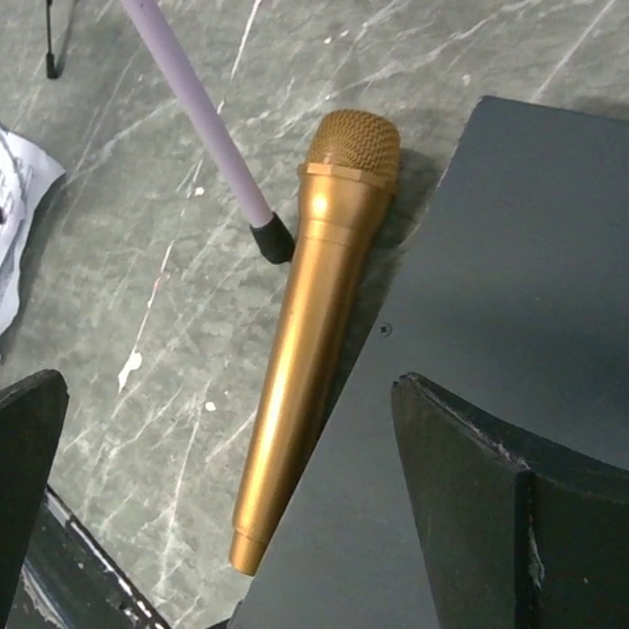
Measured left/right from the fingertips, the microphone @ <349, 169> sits 2.0in to the right.
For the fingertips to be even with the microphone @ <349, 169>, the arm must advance 5.2in.
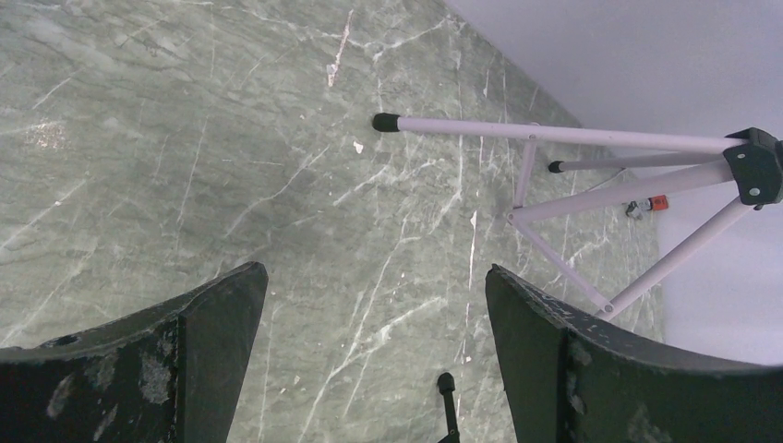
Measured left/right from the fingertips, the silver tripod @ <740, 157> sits 10.7in to the right.
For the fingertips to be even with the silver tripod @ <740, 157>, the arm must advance 6.0in.
